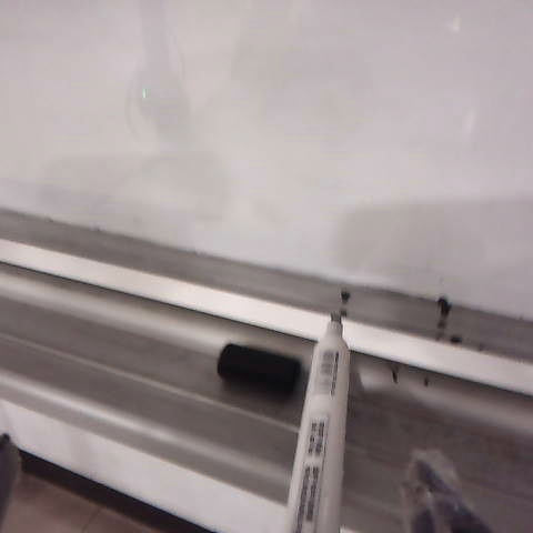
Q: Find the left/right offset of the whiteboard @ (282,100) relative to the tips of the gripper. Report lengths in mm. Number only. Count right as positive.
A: +19
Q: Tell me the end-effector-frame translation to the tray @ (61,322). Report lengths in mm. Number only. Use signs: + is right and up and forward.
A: (-85, -42, +132)
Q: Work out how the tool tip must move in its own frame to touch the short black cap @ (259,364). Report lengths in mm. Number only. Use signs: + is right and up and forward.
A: (+11, -35, +87)
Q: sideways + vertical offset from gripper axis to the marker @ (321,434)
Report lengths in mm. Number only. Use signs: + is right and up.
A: (+30, -27)
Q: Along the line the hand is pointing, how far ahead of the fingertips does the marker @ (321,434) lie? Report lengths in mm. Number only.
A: 40
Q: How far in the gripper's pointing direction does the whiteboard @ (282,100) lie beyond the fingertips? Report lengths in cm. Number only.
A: 9.1
